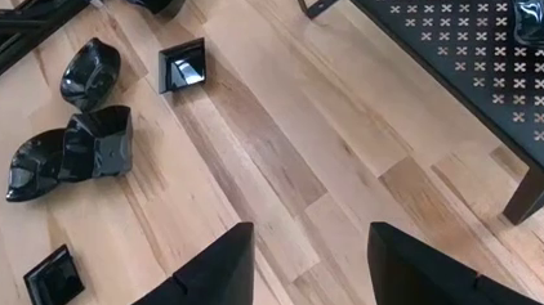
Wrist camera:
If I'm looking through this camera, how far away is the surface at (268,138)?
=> Approx. 0.449 m.
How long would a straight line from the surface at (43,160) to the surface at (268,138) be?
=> Approx. 0.278 m.
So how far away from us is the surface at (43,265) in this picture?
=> Approx. 0.465 m.
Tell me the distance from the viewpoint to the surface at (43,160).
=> Approx. 0.503 m.
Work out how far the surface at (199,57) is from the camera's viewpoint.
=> Approx. 0.504 m.
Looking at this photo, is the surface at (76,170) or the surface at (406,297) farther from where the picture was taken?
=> The surface at (76,170).
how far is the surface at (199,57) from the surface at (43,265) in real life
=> Approx. 0.297 m.
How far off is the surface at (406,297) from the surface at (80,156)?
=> Approx. 0.472 m.
